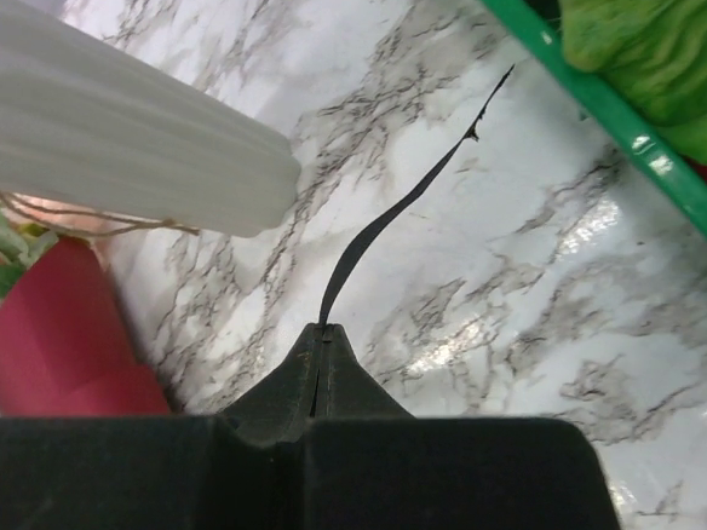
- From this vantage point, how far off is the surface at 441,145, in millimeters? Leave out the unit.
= 292
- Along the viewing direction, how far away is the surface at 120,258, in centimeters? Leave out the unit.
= 42
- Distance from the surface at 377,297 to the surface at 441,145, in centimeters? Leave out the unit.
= 10
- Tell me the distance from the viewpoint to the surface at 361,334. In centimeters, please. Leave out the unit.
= 31
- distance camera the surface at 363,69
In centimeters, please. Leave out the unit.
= 32
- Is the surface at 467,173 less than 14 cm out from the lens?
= No
